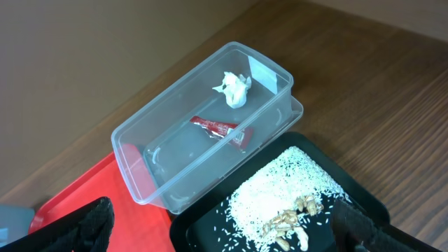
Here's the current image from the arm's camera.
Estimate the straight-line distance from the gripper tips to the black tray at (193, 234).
325 mm
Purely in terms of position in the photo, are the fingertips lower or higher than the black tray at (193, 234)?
higher
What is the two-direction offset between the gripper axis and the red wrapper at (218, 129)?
9 mm left / 126 mm down
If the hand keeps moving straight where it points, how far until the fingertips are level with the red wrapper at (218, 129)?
339 mm
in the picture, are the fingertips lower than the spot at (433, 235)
no
